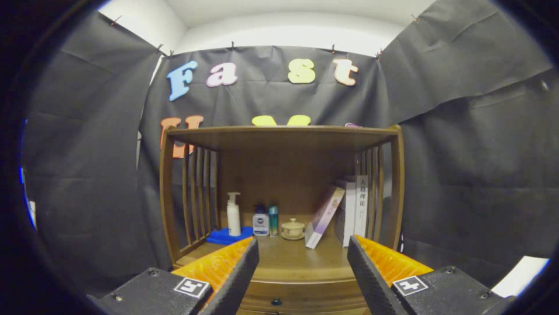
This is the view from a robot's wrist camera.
**Question:** What's the z-distance of the point at (x=233, y=75) from the camera?
1. 116.9 cm
2. 55.7 cm
**Answer:** 1

**Question:** What's the z-distance of the point at (x=354, y=164) from the camera?
1. 35.8 cm
2. 132.4 cm
3. 254.7 cm
4. 68.9 cm
**Answer:** 4

**Question:** What's the z-distance of the point at (x=389, y=129) from the camera?
1. 37.0 cm
2. 69.2 cm
**Answer:** 1

**Question:** What's the z-distance of the point at (x=362, y=153) from the camera?
1. 32.3 cm
2. 17.3 cm
3. 60.1 cm
**Answer:** 3

**Question:** What's the z-distance of the point at (x=175, y=205) from the camera?
1. 46.3 cm
2. 101.3 cm
3. 221.6 cm
**Answer:** 2

**Question:** What's the z-distance of the point at (x=421, y=252) from the camera?
1. 64.9 cm
2. 14.0 cm
3. 30.2 cm
4. 139.7 cm
**Answer:** 1

